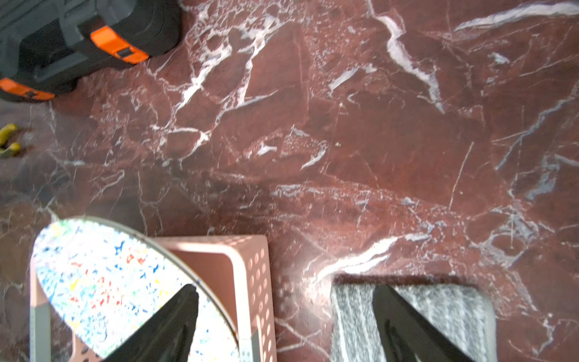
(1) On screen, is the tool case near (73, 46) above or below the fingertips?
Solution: above
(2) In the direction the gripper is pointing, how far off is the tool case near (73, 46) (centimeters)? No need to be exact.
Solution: 24
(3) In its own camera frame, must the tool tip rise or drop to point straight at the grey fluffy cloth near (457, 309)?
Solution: down
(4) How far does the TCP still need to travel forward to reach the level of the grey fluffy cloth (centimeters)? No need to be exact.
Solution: 5
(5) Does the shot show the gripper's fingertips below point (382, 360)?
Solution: no
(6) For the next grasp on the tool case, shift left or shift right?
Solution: left
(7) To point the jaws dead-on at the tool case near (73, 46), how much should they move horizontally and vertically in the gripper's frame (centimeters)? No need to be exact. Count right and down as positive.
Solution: -27, -11
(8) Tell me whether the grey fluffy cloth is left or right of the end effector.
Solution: right
